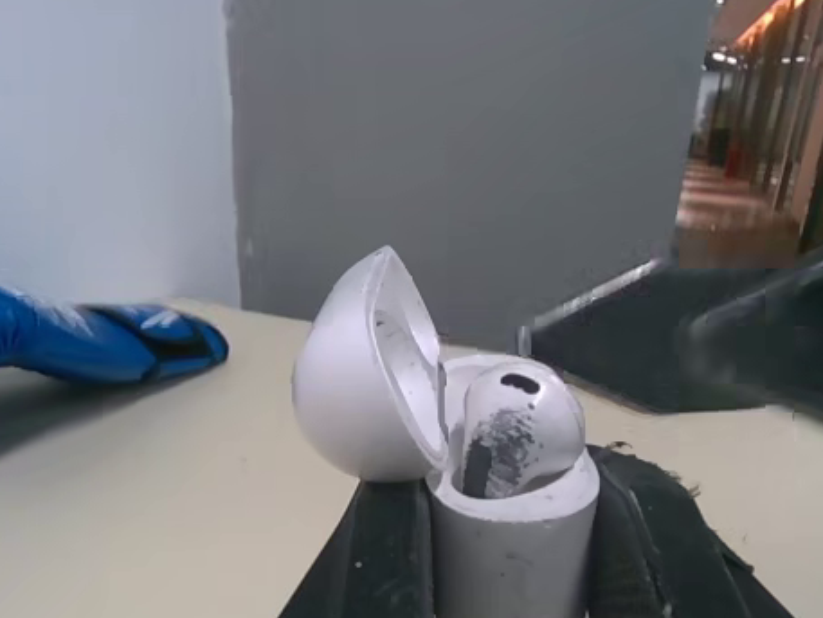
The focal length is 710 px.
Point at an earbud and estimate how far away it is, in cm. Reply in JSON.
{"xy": [523, 413], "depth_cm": 8.7}
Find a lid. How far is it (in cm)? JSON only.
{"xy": [366, 377], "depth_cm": 7.4}
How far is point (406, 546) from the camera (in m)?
0.070
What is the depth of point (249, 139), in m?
0.802
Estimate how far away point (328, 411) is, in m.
0.074
